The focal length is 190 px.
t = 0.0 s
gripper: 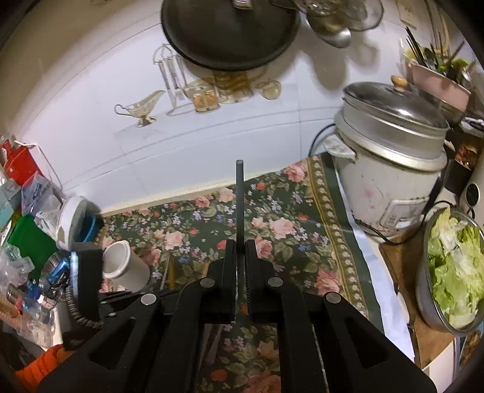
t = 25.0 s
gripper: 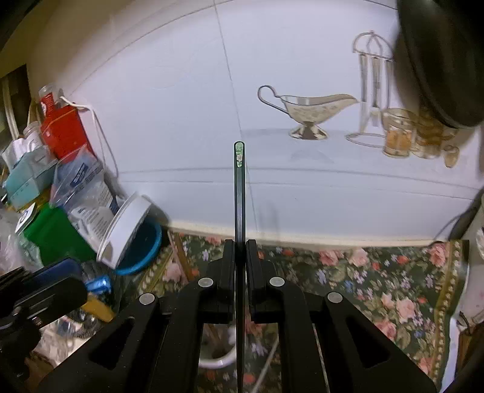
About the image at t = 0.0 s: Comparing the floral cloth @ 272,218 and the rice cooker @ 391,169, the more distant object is the floral cloth.
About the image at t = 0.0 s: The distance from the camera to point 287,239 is 38.4 centimeters.
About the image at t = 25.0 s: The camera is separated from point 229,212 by 38.6 centimeters.
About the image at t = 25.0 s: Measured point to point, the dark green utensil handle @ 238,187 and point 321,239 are 29.7 centimeters apart.
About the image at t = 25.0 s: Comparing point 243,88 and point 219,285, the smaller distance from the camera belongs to point 219,285.
